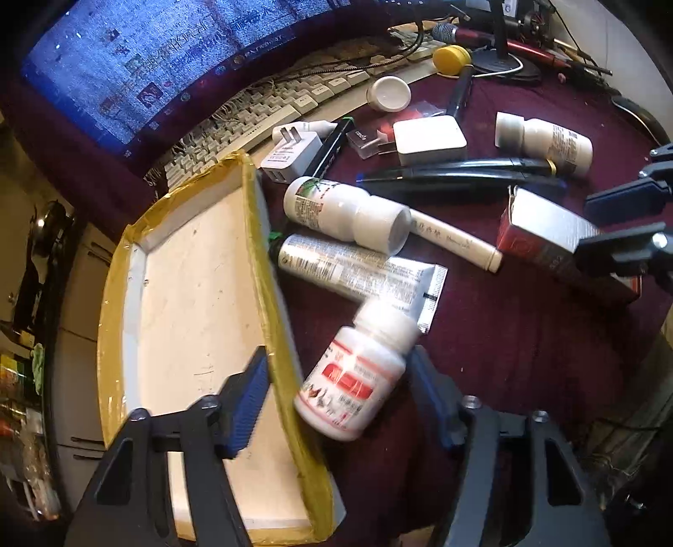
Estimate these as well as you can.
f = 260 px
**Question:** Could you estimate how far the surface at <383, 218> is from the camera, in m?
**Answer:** Approx. 0.13 meters

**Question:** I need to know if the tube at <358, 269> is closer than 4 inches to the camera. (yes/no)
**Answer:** No

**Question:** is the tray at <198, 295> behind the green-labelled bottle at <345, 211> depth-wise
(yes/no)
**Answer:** Yes

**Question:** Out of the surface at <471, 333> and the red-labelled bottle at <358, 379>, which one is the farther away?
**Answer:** The surface at <471, 333>

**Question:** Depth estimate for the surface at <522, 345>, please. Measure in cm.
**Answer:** Approx. 11 centimeters

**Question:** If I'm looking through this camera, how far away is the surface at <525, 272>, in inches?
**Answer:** Approx. 5 inches

